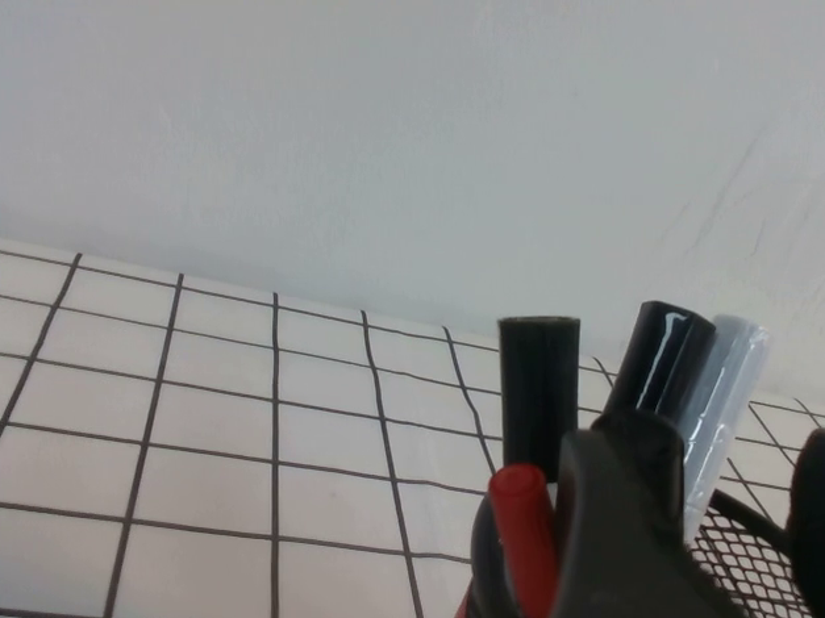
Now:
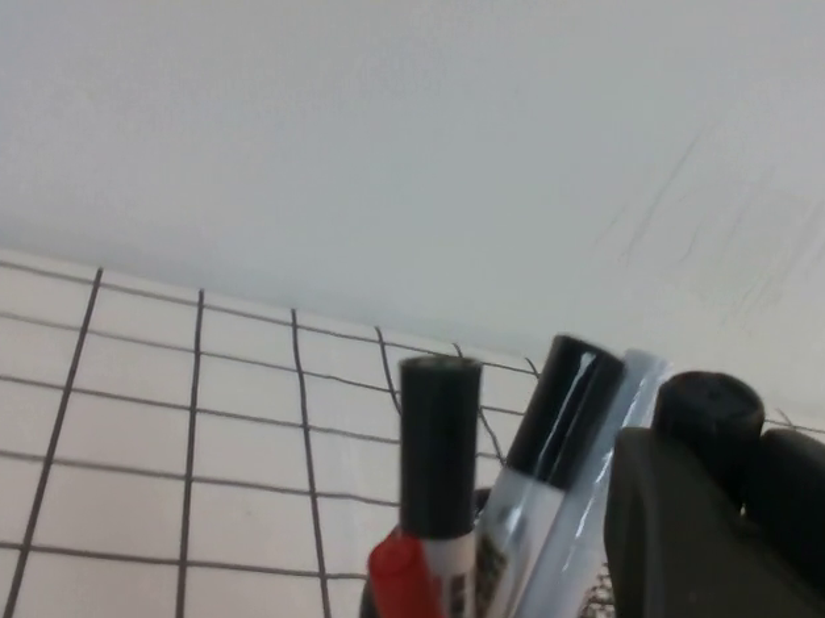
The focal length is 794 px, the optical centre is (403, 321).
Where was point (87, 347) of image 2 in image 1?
[174, 344]
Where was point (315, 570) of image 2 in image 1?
[399, 548]
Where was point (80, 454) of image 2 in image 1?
[174, 438]
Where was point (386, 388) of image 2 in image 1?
[456, 384]
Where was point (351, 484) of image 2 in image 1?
[429, 472]
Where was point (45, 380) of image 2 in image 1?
[138, 373]
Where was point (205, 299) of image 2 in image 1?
[280, 301]
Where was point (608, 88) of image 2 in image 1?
[672, 86]
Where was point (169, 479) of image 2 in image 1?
[257, 462]
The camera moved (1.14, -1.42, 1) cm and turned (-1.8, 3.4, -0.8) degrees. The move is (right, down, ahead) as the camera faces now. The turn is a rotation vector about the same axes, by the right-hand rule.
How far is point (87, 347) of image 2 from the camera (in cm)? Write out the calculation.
In image 1: (174, 344)
Lens distortion: small
Corrected for the turn = (174, 344) rotated by (1.8, -3.4, 0.8) degrees = (122, 316)
Disparity in x = 122 - 87 = 35 px
Pixels from centre = 122 - 403 = -281 px
Depth = (focal length · move right - pixels from centre · move ahead) / disparity = (794 · 1.14 - (-281) · 1) / 35 = (905.16 - (-281)) / 35 = 1186.16 / 35 = 33.9 cm
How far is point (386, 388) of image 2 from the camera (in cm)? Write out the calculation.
In image 1: (456, 384)
Lens distortion: small
Corrected for the turn = (456, 384) rotated by (1.8, -3.4, 0.8) degrees = (408, 359)
Disparity in y = 359 - 388 = -29 px
Pixels from centre = 359 - 321 = 38 px
Depth = (focal length · move down - pixels from centre · move ahead) / disparity = (794 · (-1.42) - 38 · 1) / (-29) = (-1127.48 - 38) / (-29) = -1165.48 / (-29) = 40.2 cm
